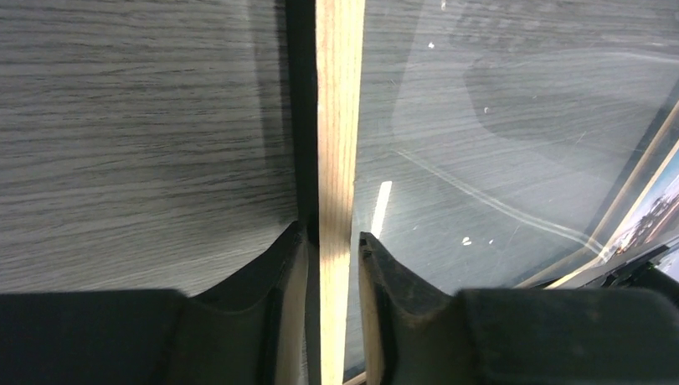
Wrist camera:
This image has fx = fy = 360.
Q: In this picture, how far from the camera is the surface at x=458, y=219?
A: 22.7 centimeters
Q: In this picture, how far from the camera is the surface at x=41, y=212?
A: 10.4 centimeters
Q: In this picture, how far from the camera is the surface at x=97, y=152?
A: 10.3 centimeters
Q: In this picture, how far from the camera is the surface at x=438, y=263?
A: 24.7 centimeters
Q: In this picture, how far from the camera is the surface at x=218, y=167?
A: 12.4 centimeters
